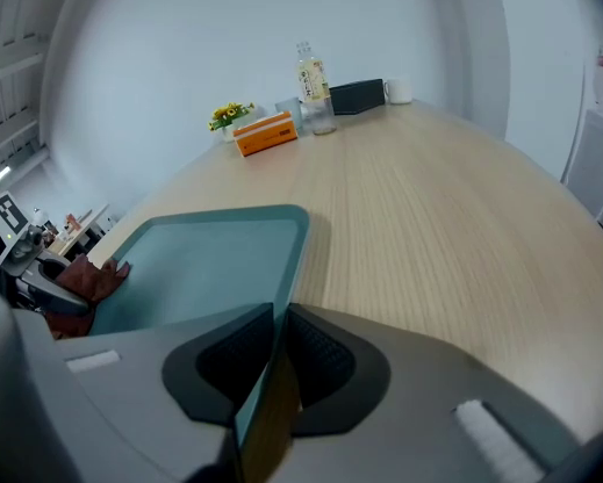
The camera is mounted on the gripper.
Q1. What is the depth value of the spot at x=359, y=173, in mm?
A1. 220 mm

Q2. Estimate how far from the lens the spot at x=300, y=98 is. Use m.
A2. 0.642 m

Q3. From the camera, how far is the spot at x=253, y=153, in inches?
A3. 16.6 in

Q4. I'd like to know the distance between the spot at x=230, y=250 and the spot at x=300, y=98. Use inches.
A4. 32.0 in

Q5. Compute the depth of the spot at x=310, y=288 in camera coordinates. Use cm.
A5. 12.9 cm

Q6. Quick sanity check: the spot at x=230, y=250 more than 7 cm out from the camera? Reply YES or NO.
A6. YES

